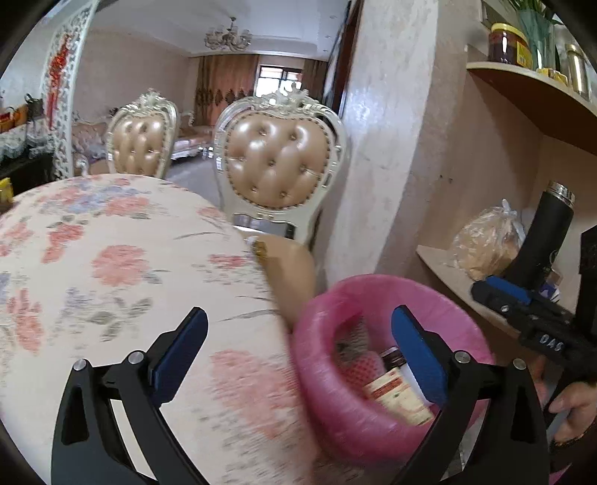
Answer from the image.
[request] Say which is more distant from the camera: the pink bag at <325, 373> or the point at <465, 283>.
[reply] Of the two, the pink bag at <325, 373> and the point at <465, 283>, the farther is the point at <465, 283>.
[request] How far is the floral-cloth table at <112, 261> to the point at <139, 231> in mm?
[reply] The vector from the floral-cloth table at <112, 261> to the point at <139, 231> has a length of 94mm.
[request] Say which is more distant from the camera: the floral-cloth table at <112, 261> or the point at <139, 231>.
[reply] Of the floral-cloth table at <112, 261> and the point at <139, 231>, the camera is farther from the point at <139, 231>.
